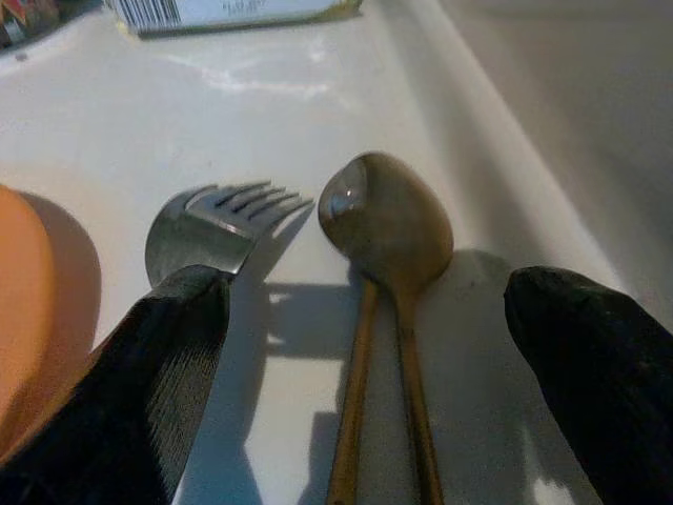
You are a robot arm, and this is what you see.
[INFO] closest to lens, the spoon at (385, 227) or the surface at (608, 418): The surface at (608, 418)
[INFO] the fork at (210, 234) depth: 120 mm
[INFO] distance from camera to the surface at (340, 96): 200 mm
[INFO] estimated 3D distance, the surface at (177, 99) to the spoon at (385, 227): 129 mm
